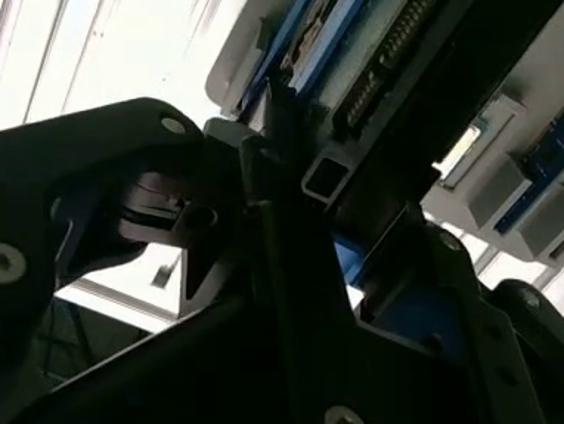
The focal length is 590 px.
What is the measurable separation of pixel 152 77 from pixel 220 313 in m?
0.22

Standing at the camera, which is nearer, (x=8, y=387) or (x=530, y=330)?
(x=8, y=387)

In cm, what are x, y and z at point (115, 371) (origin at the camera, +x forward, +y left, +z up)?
(6.9, 1.9, -1.8)

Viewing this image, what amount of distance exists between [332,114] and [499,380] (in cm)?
6.1

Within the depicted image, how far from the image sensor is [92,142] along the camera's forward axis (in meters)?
0.09

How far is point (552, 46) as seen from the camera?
0.856 ft

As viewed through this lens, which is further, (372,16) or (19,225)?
(372,16)

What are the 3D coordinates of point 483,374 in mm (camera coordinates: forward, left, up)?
(84, -29, -23)

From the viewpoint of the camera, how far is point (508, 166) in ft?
0.95

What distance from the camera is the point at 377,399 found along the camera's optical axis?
7.3 centimetres

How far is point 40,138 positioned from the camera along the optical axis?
0.292 feet

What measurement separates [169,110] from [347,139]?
0.116 ft

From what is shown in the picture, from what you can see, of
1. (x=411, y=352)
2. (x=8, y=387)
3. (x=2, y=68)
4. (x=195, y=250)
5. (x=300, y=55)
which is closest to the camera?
(x=8, y=387)

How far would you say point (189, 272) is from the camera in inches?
4.29

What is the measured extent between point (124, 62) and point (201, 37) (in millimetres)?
40

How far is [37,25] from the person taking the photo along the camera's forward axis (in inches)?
10.66

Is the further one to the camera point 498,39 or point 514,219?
point 514,219

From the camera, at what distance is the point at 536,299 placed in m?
0.12

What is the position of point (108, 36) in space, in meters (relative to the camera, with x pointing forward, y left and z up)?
(0.272, 0.082, 0.083)

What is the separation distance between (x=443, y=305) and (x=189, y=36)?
207 millimetres

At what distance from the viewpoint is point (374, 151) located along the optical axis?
114 millimetres

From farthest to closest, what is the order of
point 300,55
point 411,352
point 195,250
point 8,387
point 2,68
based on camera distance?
point 2,68
point 300,55
point 195,250
point 411,352
point 8,387

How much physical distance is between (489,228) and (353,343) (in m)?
0.23
